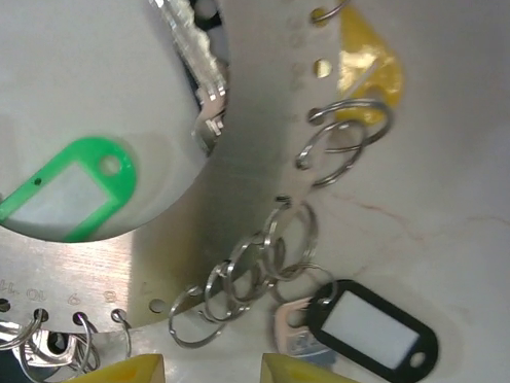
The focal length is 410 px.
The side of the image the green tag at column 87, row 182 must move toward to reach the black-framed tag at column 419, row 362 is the right.
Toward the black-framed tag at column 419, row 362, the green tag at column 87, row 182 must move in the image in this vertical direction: down.
